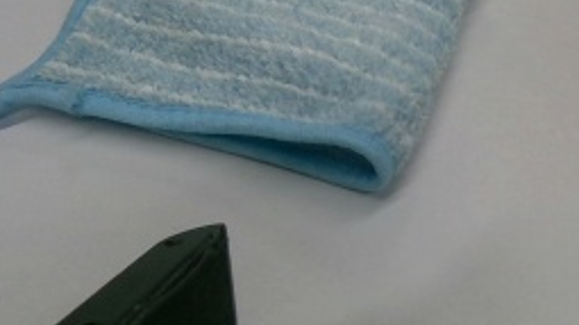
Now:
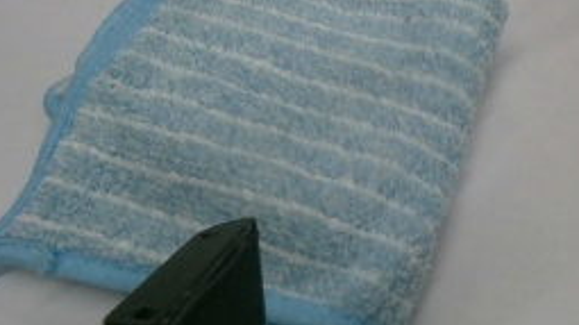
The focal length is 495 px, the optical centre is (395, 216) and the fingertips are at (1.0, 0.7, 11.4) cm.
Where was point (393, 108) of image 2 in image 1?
out of view
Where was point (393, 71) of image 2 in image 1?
out of view
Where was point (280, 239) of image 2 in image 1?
[295, 77]
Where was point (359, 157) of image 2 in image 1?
[364, 28]
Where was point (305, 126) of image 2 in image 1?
[314, 5]
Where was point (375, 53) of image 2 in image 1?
out of view
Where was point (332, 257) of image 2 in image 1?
[342, 92]
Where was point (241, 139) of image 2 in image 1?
[258, 10]
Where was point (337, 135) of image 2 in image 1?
[343, 12]
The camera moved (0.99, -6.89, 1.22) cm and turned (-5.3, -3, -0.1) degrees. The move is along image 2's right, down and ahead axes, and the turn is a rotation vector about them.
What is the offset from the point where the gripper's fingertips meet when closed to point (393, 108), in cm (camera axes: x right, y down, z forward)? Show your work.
Match in image 1: out of view, so can't triangulate
Estimated depth: about 18.2 cm
Right of the camera = (x - centre x) * depth / focal length = (393 - 395) * 18.2 / 495 = -0.1 cm
Down from the camera = (y - centre y) * depth / focal length = (108 - 216) * 18.2 / 495 = -4.0 cm
From the fingertips = (right, down, depth) - fingertips = (-0.1, -4.0, 18.2) - (1.0, 0.7, 11.4) = (-1.1, -4.7, 6.8) cm
Between the fingers? no
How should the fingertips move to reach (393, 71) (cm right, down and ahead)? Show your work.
Match in image 1: out of view, so can't triangulate
Estimated depth: about 19.0 cm
Right of the camera = (x - centre x) * depth / focal length = (393 - 395) * 19.0 / 495 = -0.1 cm
Down from the camera = (y - centre y) * depth / focal length = (71 - 216) * 19.0 / 495 = -5.6 cm
From the fingertips = (right, down, depth) - fingertips = (-0.1, -5.6, 19.0) - (1.0, 0.7, 11.4) = (-1.1, -6.3, 7.6) cm
Between the fingers? no
